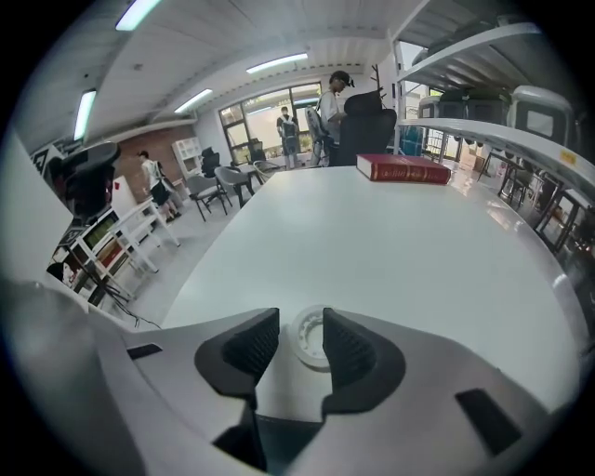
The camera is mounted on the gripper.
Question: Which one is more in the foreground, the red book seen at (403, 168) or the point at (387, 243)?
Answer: point at (387, 243)

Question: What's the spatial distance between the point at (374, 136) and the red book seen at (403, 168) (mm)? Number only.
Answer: 648

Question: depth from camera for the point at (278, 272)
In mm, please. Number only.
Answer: 178

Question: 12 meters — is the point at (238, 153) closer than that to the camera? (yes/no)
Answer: yes

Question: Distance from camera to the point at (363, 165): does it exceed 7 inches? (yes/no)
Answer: yes

